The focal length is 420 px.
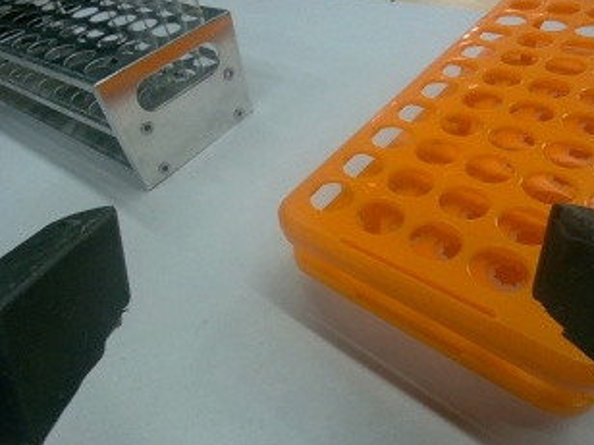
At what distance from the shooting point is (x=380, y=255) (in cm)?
14.4

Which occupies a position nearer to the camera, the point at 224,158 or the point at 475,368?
the point at 475,368

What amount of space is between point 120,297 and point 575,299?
0.086 metres

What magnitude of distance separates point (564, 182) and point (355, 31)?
0.283 meters

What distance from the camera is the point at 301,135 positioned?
28.4 centimetres

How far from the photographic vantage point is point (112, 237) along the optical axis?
8.1 cm

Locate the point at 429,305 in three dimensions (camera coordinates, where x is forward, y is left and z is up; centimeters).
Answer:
(13.5, -4.3, -2.7)

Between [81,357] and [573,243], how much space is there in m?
0.087

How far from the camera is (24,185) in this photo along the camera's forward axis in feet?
0.956

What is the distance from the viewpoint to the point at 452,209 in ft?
0.515

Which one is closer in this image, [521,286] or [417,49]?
[521,286]

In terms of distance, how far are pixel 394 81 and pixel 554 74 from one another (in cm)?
12.8

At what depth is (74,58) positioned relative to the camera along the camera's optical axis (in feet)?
0.805

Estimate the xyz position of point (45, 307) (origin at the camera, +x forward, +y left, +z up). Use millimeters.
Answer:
(63, 38, -13)

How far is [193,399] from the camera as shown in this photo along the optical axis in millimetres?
169

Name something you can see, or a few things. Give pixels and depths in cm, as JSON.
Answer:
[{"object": "orange rack", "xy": [531, 166], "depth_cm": 16.1}]

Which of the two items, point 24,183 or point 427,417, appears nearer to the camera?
point 427,417

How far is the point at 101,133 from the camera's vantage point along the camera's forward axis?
0.875 ft
